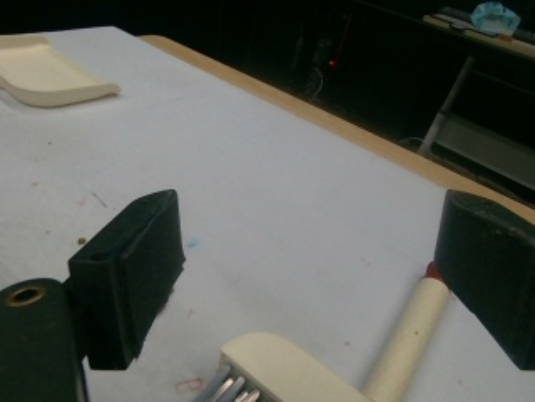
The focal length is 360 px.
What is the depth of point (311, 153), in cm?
42.1
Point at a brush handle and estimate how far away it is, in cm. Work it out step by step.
Location: (402, 352)
Opposite edges: (393, 334), (424, 349)
Size in the image = √((424 − 393)² + (349 − 334)²) = 34 px
Actual size ≈ 2.1 cm
Distance = focal length × actual size ÷ size in the image = 360 × 2.1 ÷ 34 = 22.2 cm
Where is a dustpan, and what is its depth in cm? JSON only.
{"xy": [19, 64], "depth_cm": 43.9}
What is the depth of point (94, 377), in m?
0.186
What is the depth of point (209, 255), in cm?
26.8
